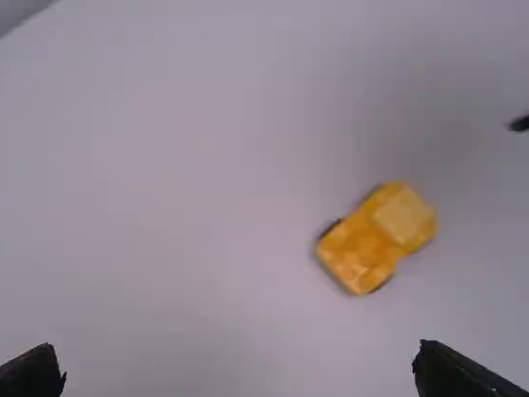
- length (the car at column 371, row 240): 0.09 m
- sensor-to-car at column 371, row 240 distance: 0.29 m
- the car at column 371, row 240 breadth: 0.05 m
